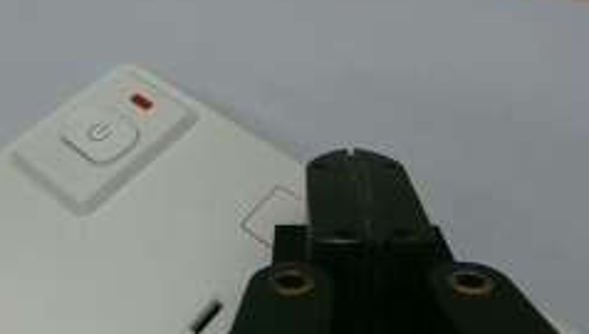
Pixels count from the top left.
Input: From the camera, how far is the power button at 100,134? (in millimeters)
Output: 132 millimeters, roughly.
Input: Is the surface at 587,68 nearer to the camera than the surface at 149,285, or the other way round?
Output: That's the surface at 149,285.
Input: Using depth, how far is the power button at 100,134 from the power strip at 13,283? (in millimeters)
Output: Roughly 39 millimeters.
